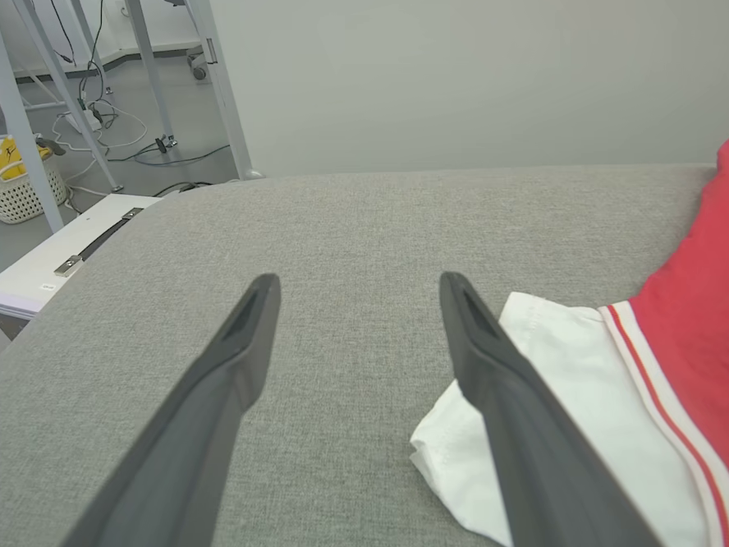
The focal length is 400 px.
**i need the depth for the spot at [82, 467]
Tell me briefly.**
Roughly 7.6 inches from the viewpoint.

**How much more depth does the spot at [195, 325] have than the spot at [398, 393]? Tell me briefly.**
2.0 inches behind.

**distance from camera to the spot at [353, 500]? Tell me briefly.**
6.9 inches or so.

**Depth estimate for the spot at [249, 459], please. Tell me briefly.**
About 7.5 inches from the camera.

